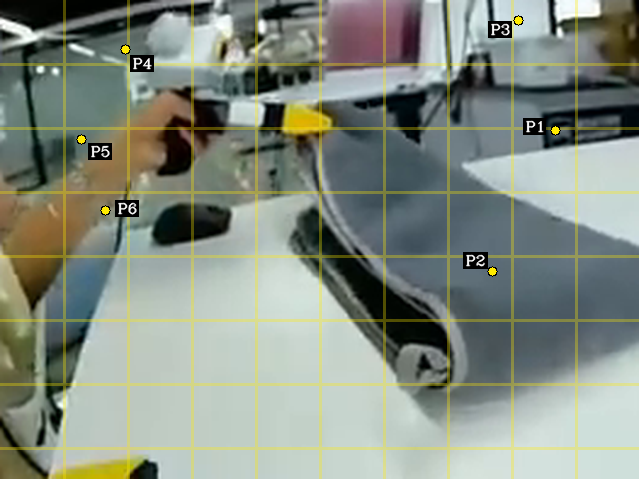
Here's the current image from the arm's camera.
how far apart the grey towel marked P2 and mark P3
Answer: 5.12 metres.
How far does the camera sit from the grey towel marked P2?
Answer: 0.29 metres.
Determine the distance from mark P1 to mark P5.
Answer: 5.63 metres.
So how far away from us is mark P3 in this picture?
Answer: 4.53 metres.
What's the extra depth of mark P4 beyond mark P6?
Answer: 5.31 metres.
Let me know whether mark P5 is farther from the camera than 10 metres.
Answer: No.
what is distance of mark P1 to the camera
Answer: 2.13 metres.
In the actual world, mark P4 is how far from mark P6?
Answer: 6.21 metres.
